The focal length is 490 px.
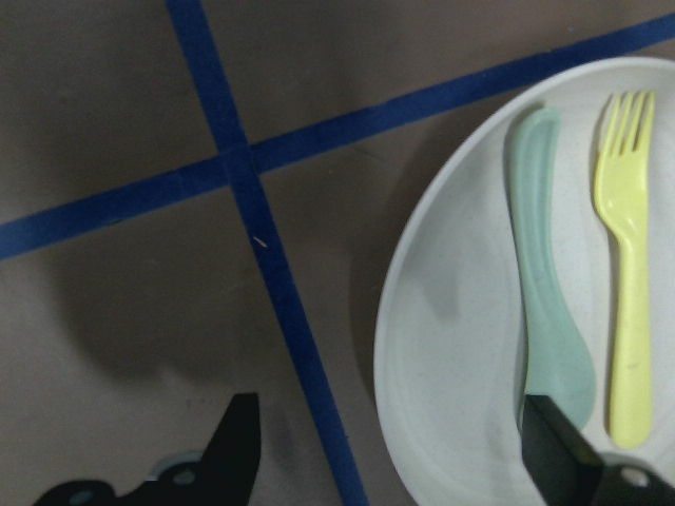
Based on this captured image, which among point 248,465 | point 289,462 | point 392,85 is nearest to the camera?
point 248,465

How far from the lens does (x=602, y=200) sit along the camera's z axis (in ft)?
0.673

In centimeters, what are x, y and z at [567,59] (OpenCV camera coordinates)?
(9.1, -7.9, 20.2)

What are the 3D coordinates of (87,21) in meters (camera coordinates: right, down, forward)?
(-0.079, -0.071, 0.150)

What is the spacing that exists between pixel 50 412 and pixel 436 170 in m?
0.167

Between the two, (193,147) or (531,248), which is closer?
(193,147)

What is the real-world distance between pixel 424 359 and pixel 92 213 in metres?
0.135

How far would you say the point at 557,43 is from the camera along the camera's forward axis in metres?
0.199

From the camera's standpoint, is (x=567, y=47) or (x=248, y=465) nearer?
(x=248, y=465)

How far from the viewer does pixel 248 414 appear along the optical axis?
13.4 centimetres

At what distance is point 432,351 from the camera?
202 millimetres

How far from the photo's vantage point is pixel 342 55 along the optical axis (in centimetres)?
17.4

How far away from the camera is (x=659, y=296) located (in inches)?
9.07

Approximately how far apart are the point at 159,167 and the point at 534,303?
0.512ft

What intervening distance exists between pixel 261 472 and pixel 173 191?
119 mm

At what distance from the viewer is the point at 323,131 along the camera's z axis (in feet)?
0.585

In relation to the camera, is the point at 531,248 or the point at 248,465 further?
the point at 531,248

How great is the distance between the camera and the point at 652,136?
7.98 inches

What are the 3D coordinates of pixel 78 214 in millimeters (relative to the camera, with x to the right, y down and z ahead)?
(-88, -13, 161)

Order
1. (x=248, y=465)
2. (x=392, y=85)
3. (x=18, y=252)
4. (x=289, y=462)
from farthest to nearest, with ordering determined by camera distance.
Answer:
(x=289, y=462)
(x=392, y=85)
(x=18, y=252)
(x=248, y=465)

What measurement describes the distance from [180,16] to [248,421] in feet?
0.415

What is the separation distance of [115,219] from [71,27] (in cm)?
6.0

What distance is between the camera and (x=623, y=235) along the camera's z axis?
0.687ft
